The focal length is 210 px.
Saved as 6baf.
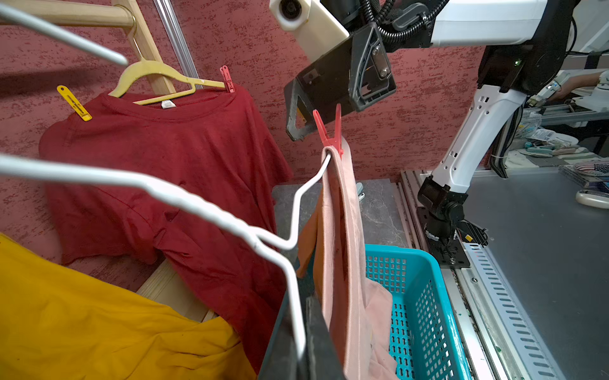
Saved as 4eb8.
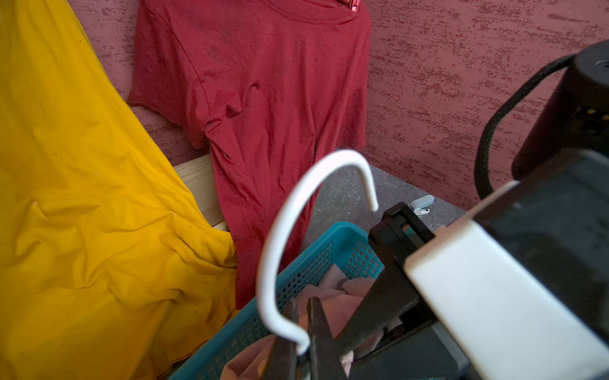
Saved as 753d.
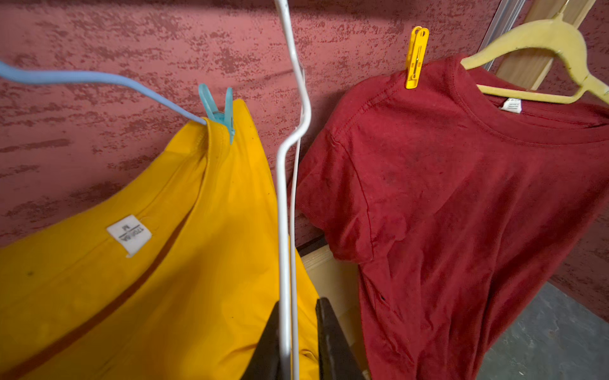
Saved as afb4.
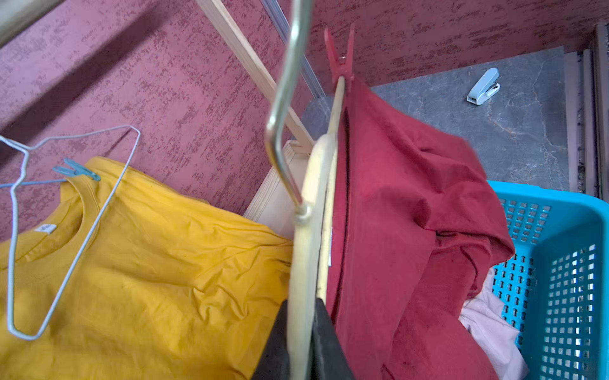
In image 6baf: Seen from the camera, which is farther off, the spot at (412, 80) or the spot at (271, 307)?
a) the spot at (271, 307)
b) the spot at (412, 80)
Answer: b
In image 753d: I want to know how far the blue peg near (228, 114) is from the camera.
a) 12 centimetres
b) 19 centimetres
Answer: b
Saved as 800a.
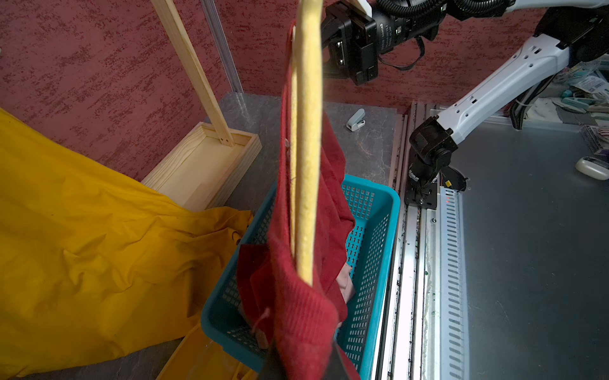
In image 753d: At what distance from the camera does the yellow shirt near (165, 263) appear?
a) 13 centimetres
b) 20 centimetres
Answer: a
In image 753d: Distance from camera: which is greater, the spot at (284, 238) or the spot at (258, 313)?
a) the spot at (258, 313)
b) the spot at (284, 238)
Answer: a
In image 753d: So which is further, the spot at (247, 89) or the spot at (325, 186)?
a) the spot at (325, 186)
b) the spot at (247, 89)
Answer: a
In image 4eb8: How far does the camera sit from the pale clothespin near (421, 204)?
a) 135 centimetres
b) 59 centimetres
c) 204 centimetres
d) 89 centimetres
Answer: b
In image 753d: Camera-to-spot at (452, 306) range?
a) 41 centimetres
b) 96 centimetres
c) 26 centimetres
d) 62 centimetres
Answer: a
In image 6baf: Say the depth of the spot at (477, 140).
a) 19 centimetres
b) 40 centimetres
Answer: b
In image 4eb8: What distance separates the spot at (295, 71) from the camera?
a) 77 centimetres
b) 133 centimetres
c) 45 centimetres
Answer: c
